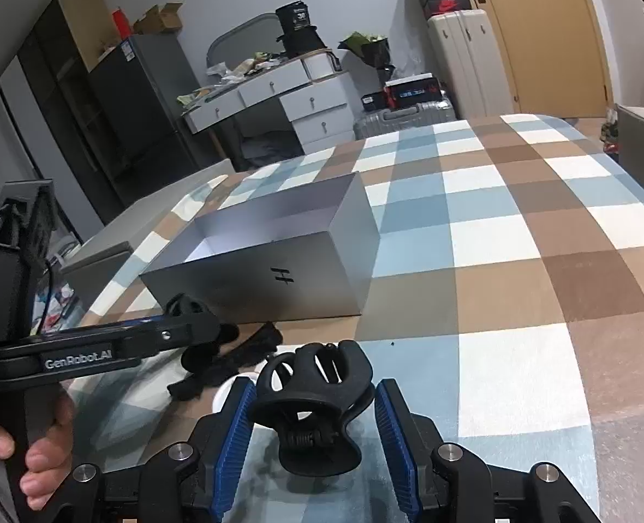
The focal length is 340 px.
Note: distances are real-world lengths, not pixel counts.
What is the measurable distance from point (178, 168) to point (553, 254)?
223.7 centimetres

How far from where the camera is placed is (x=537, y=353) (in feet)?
0.46

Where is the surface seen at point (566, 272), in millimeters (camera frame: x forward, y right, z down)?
(176, 158, 2)

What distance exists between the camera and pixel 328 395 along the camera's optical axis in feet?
0.34

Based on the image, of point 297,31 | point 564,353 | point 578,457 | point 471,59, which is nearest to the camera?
point 578,457

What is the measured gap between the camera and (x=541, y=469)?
58 millimetres

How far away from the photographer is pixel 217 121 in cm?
181.4

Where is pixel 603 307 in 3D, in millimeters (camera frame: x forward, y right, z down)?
(142, 162, 20)

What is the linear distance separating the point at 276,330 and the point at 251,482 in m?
0.10

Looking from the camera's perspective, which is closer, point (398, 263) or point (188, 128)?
point (398, 263)

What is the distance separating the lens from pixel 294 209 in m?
0.29

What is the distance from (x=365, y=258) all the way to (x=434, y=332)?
79 mm

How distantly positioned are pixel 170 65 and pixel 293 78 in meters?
0.98

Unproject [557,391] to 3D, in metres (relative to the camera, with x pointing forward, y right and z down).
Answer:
(0.120, 0.110, 0.057)

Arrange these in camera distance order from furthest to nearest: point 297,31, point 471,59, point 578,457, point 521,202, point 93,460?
point 297,31 → point 471,59 → point 521,202 → point 93,460 → point 578,457

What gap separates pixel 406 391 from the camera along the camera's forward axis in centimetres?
15.5

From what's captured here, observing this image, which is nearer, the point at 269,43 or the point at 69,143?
the point at 269,43

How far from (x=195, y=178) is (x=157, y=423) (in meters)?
0.66

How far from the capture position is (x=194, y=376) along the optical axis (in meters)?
0.21

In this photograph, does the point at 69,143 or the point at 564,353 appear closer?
the point at 564,353

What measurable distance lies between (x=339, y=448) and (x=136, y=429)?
176 mm

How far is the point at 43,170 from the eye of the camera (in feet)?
7.46

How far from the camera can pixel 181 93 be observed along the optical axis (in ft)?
6.31
